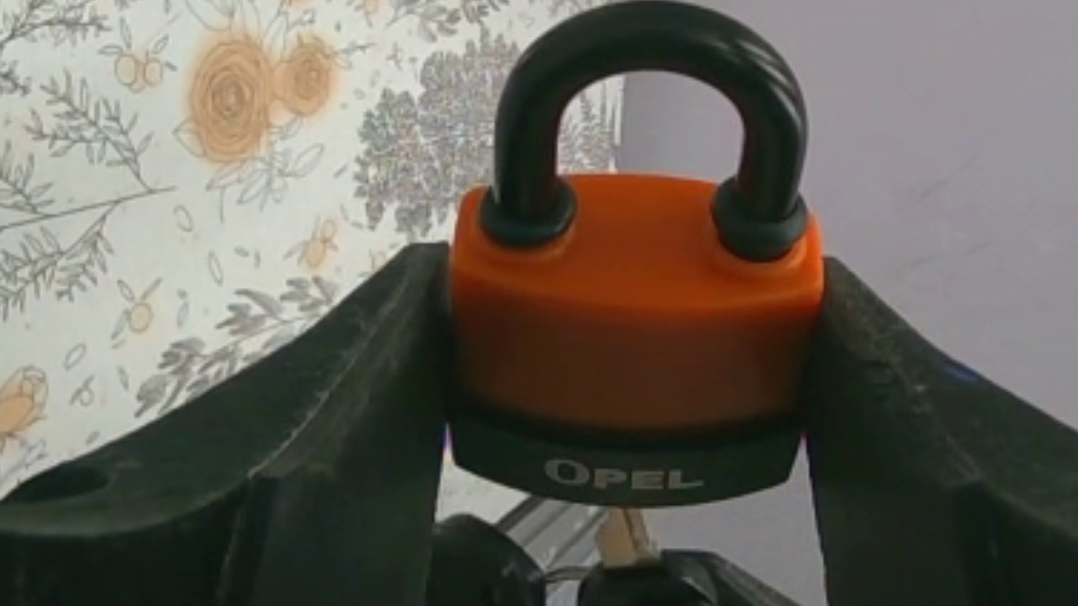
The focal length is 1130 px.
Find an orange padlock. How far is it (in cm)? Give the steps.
Position in the image: (633, 307)
Opposite edges: (453, 249), (819, 256)
Span in the image = √((819 − 453)² + (256 − 249)²) = 366 px
True span ≈ 4.2 cm
Depth = focal length × true span / span in the image = 1130 × 4.2 / 366 = 13.0 cm
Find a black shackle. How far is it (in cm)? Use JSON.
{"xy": [633, 35], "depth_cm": 10.8}
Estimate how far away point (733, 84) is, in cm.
11.0
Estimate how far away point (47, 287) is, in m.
0.311
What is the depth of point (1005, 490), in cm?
7.3
